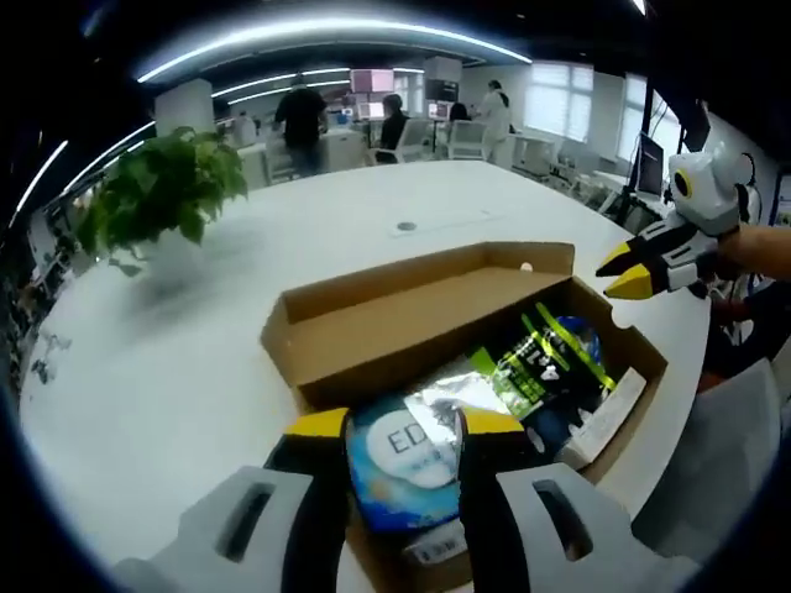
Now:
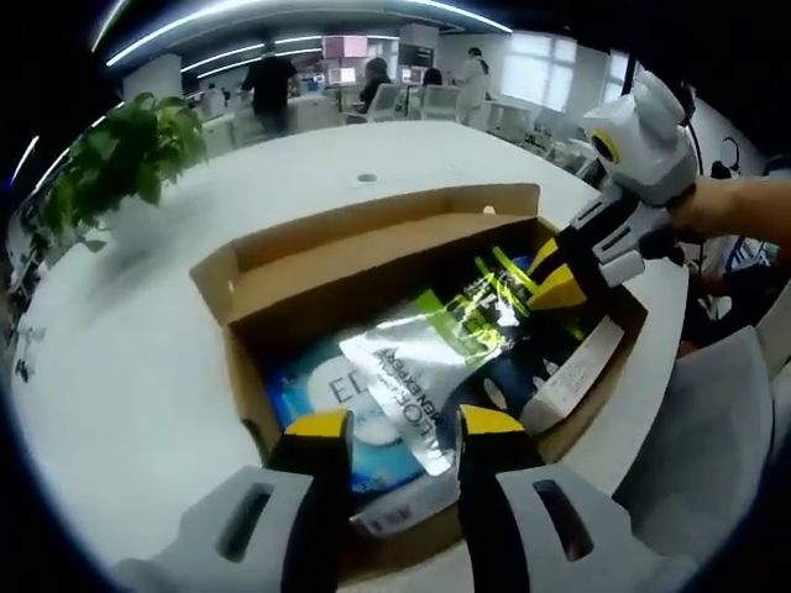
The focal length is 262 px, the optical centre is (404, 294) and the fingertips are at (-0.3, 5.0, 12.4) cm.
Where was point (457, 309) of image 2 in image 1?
[506, 365]
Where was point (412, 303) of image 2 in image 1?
[467, 360]
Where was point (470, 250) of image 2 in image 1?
[517, 310]
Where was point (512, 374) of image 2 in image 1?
[551, 423]
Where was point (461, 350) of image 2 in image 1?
[509, 403]
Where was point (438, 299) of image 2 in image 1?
[490, 357]
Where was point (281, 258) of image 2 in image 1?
[333, 311]
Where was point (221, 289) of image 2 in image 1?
[284, 348]
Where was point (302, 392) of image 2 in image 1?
[361, 444]
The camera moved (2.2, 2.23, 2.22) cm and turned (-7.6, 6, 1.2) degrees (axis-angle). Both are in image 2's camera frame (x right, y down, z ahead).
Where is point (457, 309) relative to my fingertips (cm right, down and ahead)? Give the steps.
Match in image 1: (506, 365)
Lens distortion: too large to triangulate
Estimated depth ≈ 19.5 cm
Right of the camera = (x - centre x) * depth / focal length = (457 - 404) * 19.5 / 262 = 3.9 cm
Down from the camera = (y - centre y) * depth / focal length = (309 - 294) * 19.5 / 262 = 1.1 cm
Offset = (right, down, depth) - fingertips = (3.9, 1.1, 19.5) - (-0.3, 5.0, 12.4) = (4.2, -3.9, 7.1) cm
Between the fingers? no
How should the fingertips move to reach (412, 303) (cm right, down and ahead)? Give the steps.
Match in image 1: (467, 360)
Lens distortion: too large to triangulate
Estimated depth ≈ 20.0 cm
Right of the camera = (x - centre x) * depth / focal length = (412 - 404) * 20.0 / 262 = 0.6 cm
Down from the camera = (y - centre y) * depth / focal length = (303 - 294) * 20.0 / 262 = 0.7 cm
Offset = (right, down, depth) - fingertips = (0.6, 0.7, 20.0) - (-0.3, 5.0, 12.4) = (0.9, -4.3, 7.6) cm
Between the fingers? no
